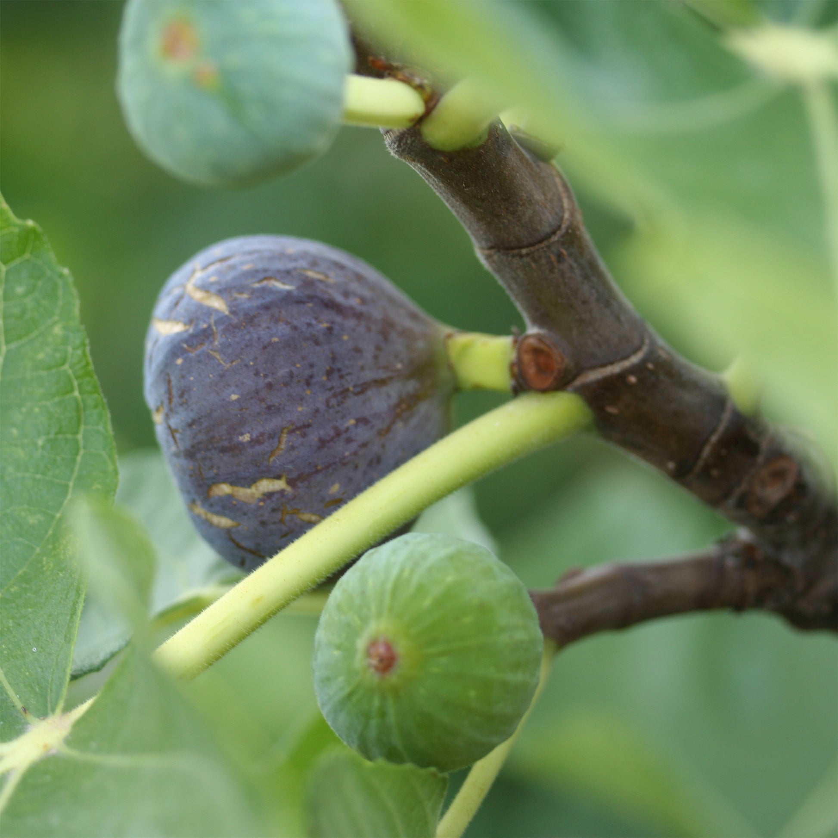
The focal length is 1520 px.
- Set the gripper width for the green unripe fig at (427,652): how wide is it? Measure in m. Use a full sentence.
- For the green unripe fig at (427,652), the width is 0.031 m.
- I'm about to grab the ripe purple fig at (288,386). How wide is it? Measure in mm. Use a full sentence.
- The physical width of the ripe purple fig at (288,386) comes out to 50 mm.
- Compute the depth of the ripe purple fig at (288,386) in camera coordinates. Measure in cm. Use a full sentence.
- From the viewpoint of this photo, the ripe purple fig at (288,386) is 23.5 cm away.
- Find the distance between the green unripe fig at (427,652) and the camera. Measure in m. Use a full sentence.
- Looking through the camera, the green unripe fig at (427,652) is about 0.197 m away.
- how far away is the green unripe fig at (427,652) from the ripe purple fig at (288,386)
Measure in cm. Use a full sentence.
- A straight line from the ripe purple fig at (288,386) to the green unripe fig at (427,652) would be 5.6 cm long.
